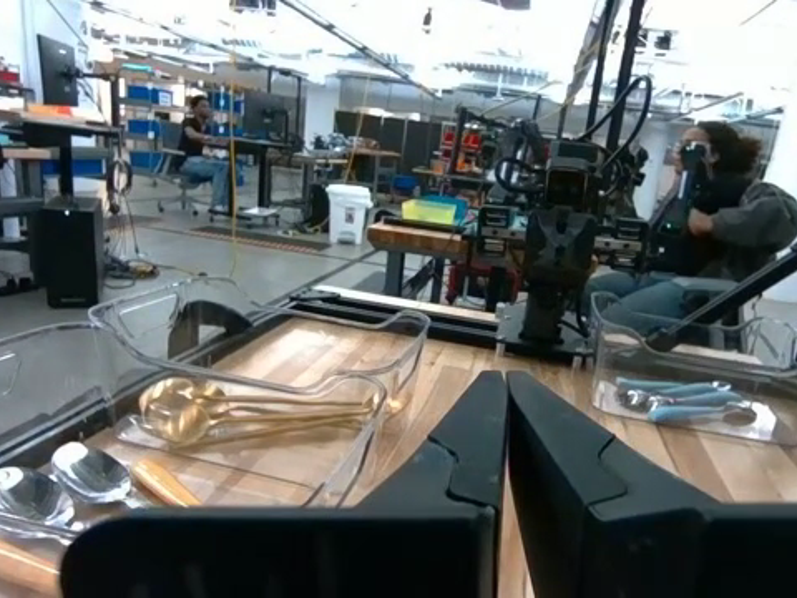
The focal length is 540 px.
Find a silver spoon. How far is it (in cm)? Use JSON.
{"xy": [92, 472], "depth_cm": 37.0}
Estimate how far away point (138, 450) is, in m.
0.425
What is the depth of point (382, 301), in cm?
86.8
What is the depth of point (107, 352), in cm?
40.9
